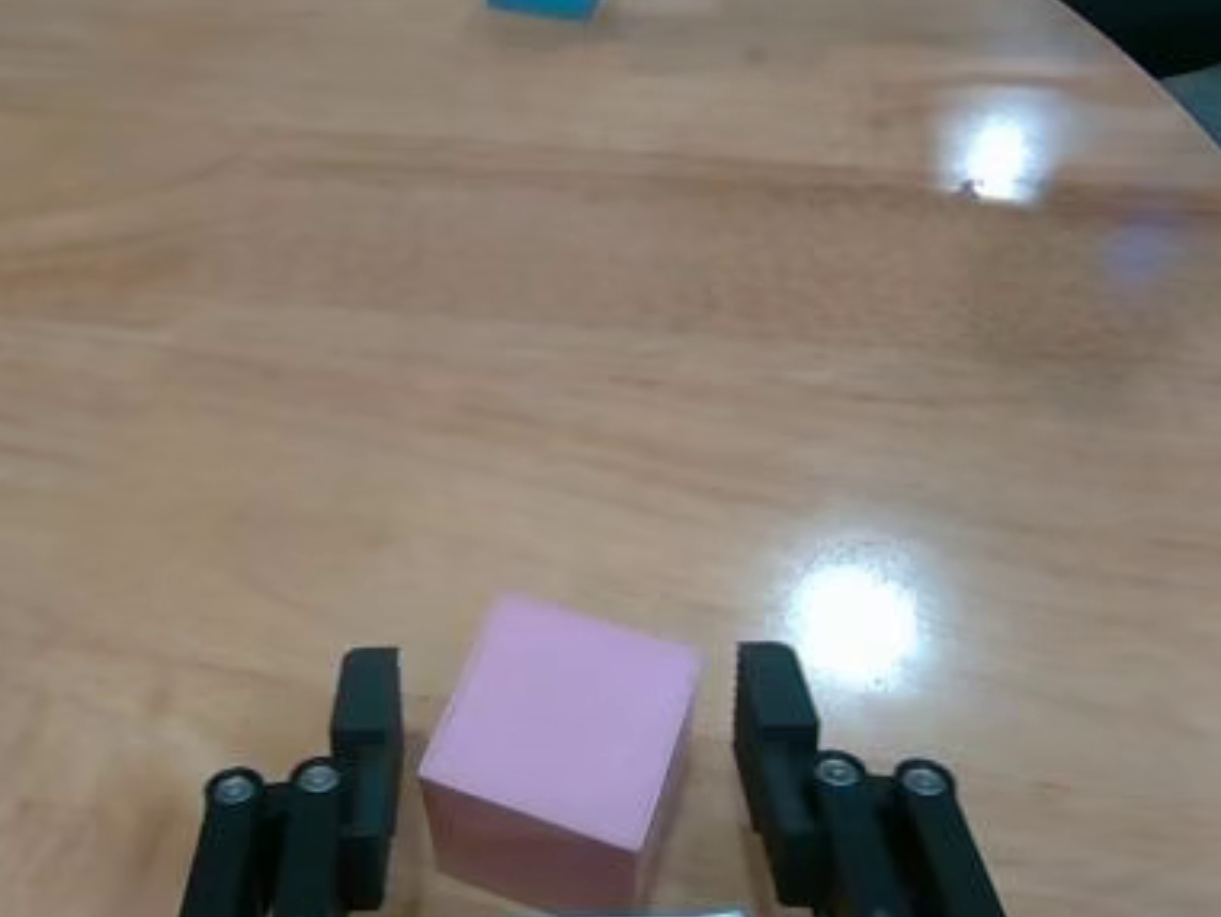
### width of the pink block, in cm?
3.0 centimeters

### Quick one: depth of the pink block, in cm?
15.9 centimeters

